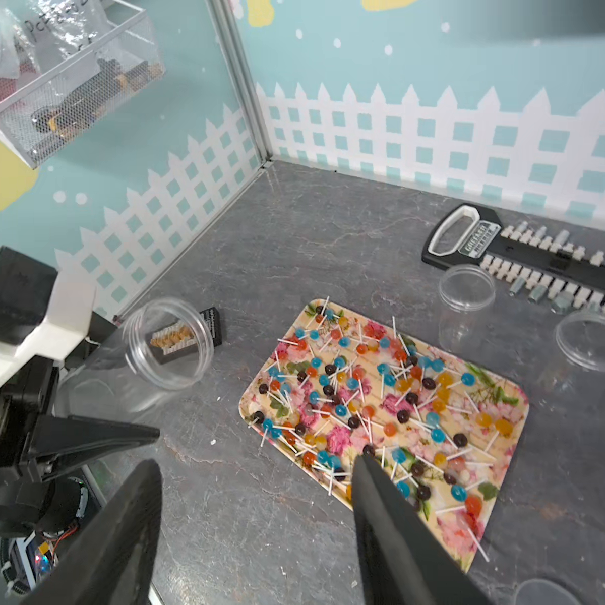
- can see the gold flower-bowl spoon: false
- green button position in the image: no green button in view
